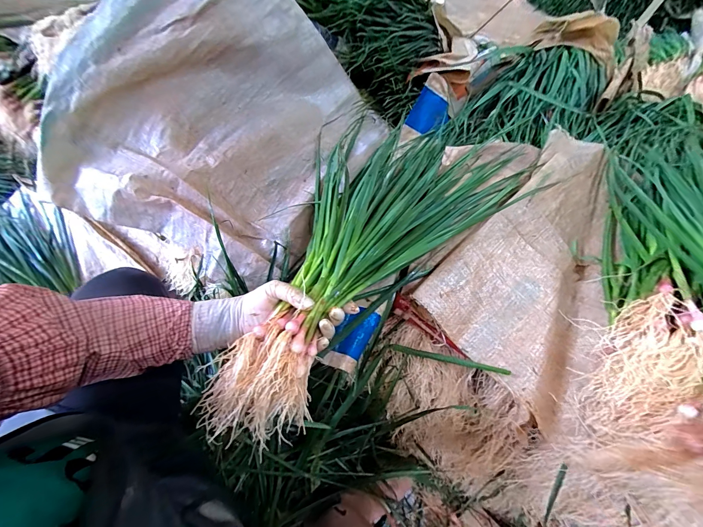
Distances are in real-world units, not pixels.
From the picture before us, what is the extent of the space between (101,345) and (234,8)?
0.602m

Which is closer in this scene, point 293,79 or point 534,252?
point 534,252

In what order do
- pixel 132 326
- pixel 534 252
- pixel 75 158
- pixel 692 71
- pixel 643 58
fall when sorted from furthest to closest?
pixel 692 71 → pixel 643 58 → pixel 75 158 → pixel 534 252 → pixel 132 326

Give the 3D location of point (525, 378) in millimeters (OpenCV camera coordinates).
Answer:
(229, 151, 400)

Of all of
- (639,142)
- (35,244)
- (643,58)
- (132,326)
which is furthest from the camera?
(643,58)

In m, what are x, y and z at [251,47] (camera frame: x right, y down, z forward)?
(-0.195, -0.421, 0.592)

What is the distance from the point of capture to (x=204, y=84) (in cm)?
58.6

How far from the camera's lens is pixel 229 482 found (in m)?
0.569

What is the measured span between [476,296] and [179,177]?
53.5 cm

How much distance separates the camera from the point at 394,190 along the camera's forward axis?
50.4 centimetres

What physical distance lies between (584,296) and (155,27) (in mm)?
855

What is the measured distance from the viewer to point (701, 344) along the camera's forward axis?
33.5 cm

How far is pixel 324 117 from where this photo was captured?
708mm

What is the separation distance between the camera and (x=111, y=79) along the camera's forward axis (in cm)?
51.6

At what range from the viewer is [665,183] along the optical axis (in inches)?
19.77

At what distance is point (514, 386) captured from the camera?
0.396 meters

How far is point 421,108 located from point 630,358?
0.525m

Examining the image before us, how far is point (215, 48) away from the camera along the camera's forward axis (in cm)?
56.8

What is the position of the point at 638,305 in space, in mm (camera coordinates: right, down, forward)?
(363, 53, 385)

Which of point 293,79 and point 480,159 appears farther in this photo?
point 293,79

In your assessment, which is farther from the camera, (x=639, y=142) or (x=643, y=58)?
(x=643, y=58)

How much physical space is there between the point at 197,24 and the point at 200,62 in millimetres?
58

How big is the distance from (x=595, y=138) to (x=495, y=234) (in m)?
0.419
